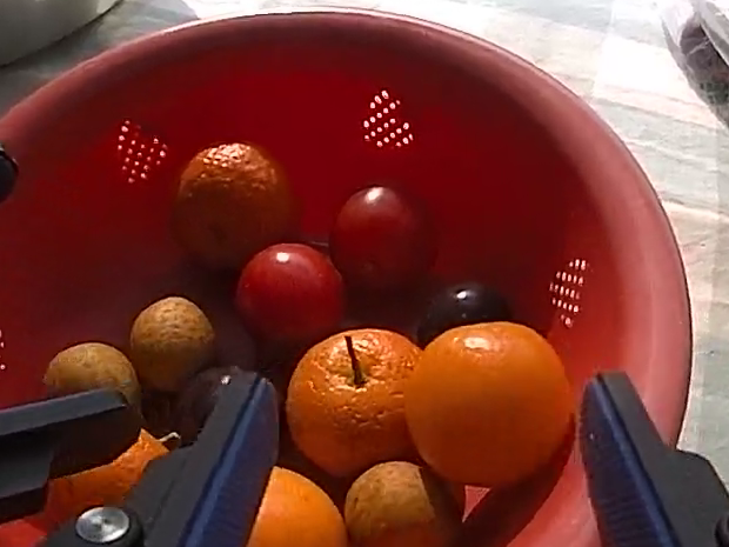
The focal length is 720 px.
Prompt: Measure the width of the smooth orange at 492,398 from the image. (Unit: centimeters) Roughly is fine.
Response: I'd say 4cm.

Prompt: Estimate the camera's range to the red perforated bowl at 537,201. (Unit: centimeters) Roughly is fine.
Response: Estimated at 19cm.

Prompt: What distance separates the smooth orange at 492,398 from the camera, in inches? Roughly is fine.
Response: About 6in.

